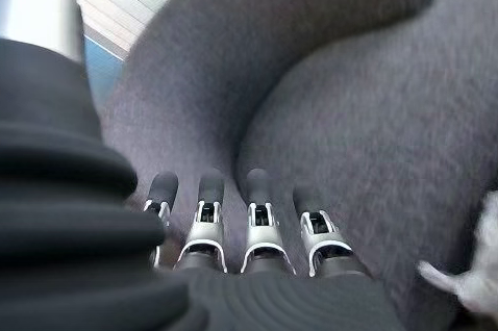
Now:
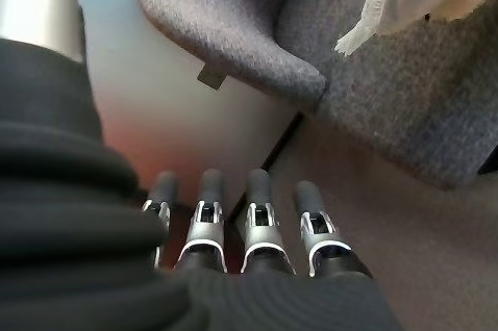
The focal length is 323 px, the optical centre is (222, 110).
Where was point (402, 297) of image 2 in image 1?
out of view
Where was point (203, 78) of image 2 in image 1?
hidden
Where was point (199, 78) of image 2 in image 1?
hidden
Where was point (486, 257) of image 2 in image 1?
out of view
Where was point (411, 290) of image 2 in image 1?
out of view
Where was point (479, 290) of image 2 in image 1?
out of view
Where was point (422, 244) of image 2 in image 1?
out of view
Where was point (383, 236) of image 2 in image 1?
out of view
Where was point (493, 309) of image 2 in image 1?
out of view
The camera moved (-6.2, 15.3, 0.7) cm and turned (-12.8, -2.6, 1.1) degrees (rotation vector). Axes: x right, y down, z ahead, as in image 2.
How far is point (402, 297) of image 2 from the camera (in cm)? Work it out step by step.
Match in image 1: out of view, so can't triangulate
Depth ≈ 68.8 cm
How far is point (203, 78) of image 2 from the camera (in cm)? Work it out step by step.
Match in image 1: hidden, so can't triangulate
Depth ≈ 110.8 cm
